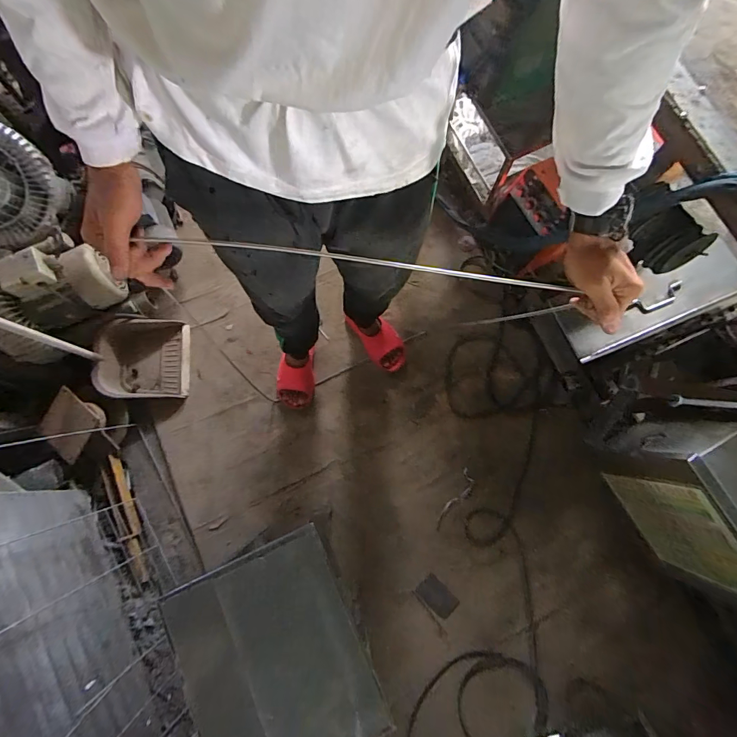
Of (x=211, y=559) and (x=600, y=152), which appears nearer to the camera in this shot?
(x=600, y=152)

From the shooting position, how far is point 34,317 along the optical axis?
1.06m

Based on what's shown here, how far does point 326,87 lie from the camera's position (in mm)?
301

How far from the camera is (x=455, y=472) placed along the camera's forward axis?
1244mm

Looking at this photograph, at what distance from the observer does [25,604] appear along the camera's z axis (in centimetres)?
79.3

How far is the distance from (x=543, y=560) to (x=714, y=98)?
1.16 meters

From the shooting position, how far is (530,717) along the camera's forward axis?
3.719ft

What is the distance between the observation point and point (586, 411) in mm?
1230

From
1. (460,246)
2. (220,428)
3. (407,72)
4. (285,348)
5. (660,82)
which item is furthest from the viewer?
(460,246)

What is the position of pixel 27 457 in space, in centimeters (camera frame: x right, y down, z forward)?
(-99.4, 26.1, 115.2)

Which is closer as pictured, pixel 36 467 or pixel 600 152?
pixel 600 152

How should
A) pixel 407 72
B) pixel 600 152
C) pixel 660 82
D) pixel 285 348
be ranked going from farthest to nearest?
pixel 285 348 > pixel 600 152 > pixel 660 82 > pixel 407 72

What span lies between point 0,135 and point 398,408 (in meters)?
1.38

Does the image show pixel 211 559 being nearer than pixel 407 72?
No

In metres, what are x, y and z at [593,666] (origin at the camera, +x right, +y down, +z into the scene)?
(0.683, 0.906, 1.199)

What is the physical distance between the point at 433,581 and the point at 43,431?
119.2cm

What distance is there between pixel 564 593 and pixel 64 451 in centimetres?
150.7

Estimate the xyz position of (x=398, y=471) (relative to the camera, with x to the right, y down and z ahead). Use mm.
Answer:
(95, 323, 1237)

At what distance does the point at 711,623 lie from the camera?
4.055 feet

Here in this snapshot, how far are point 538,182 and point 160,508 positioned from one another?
141.2 cm

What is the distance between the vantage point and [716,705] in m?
1.22

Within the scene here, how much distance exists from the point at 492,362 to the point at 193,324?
995mm

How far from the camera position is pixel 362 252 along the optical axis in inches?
24.27
